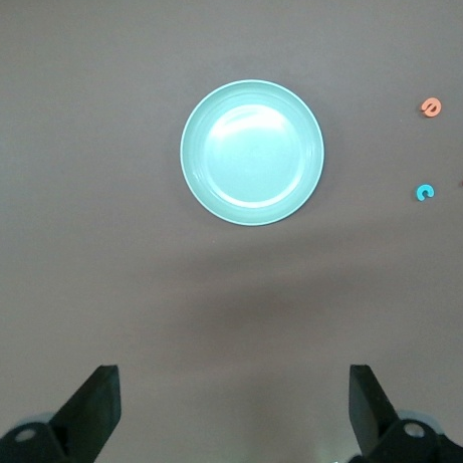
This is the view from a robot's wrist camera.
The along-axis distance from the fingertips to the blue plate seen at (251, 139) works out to 40.2 centimetres.
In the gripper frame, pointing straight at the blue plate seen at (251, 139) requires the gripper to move up.
